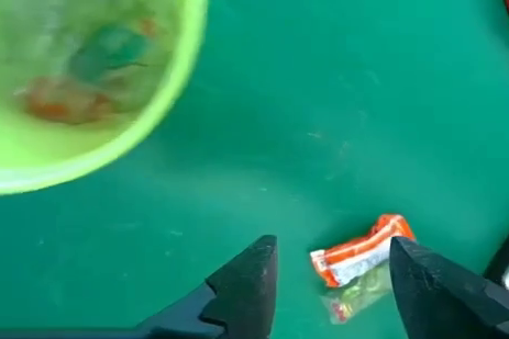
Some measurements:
Query: Counting objects from the left edge of the photo, would the green cup located at [69, 89] be counted before the red-orange candy located at [361, 255]?
Result: yes
Query: To get the green cup located at [69, 89] sliding toward the red-orange candy located at [361, 255], which side of it do I hit, left or right, camera view?
Result: left
